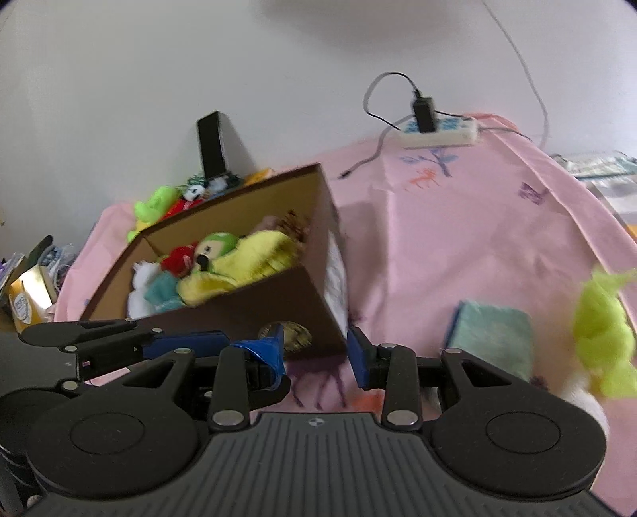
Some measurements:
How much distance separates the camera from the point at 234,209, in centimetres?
40.6 centimetres.

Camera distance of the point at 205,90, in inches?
23.9 inches.

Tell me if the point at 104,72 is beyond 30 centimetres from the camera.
Yes.

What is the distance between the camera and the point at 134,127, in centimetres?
66.5 centimetres.

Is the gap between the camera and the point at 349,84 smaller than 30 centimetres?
No.

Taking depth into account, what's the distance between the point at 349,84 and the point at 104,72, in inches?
26.9 inches.

